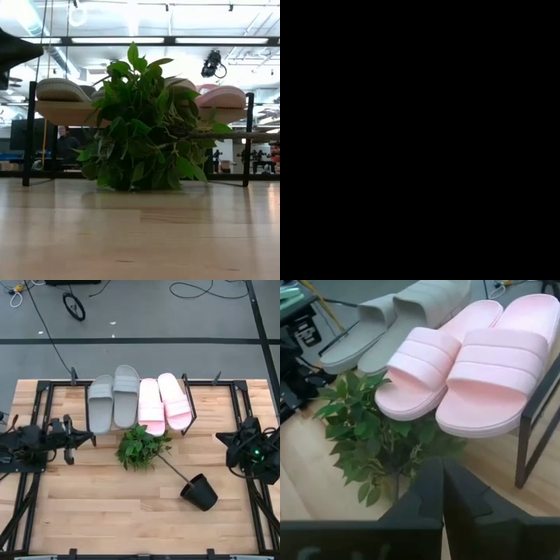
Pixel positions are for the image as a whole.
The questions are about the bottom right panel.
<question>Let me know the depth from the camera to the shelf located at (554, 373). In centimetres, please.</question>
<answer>Estimated at 26.3 cm.</answer>
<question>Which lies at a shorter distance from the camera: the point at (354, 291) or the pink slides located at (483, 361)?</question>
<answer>The pink slides located at (483, 361) sits closer.</answer>
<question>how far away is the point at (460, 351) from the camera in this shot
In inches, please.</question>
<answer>12.0 in or so.</answer>
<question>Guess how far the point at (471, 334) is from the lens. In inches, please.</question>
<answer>11.9 in, roughly.</answer>
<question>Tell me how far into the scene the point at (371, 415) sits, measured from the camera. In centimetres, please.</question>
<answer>Roughly 33.6 cm.</answer>
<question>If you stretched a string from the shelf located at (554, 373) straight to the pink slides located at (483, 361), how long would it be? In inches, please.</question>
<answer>Roughly 2.9 in.</answer>
